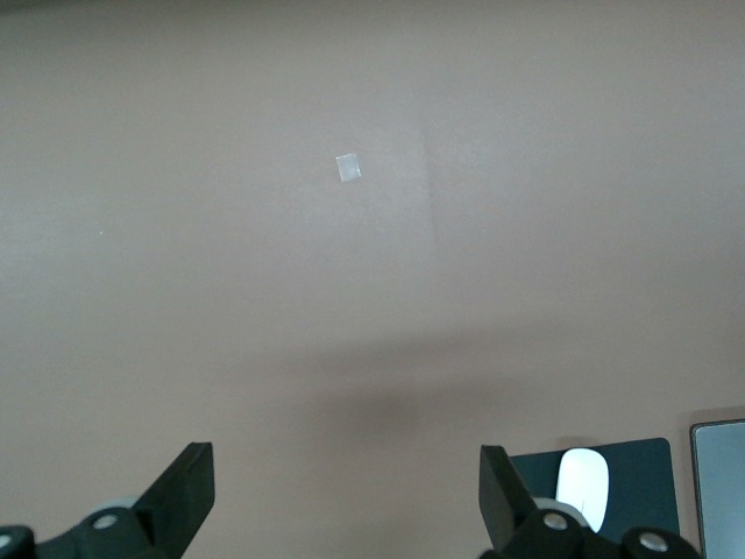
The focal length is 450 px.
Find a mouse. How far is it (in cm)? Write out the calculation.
Location: (582, 487)
Edge pixels: (556, 486), (608, 492)
Apparent span = √((608 − 556)² + (492 − 486)²) = 52 px
Physical span ≈ 6.0 cm
Distance from the camera = focal length × physical span ÷ apparent span = 450 × 6.0 ÷ 52 = 51.9 cm
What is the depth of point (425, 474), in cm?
56.4
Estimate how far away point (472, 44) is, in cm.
50.9
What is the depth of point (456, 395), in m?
0.55
